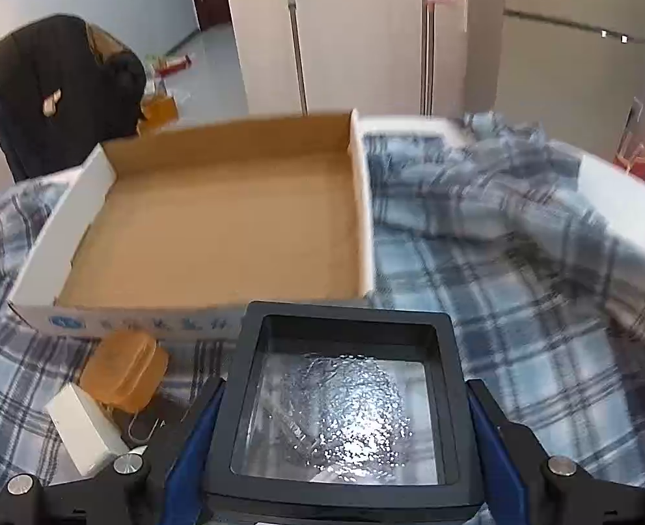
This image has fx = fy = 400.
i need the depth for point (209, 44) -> Point (209, 44) sits about 319.3 cm away.
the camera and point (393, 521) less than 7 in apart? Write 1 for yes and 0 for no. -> 1
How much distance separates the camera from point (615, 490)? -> 5.8 cm, roughly.
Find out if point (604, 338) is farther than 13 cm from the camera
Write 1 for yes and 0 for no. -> 1
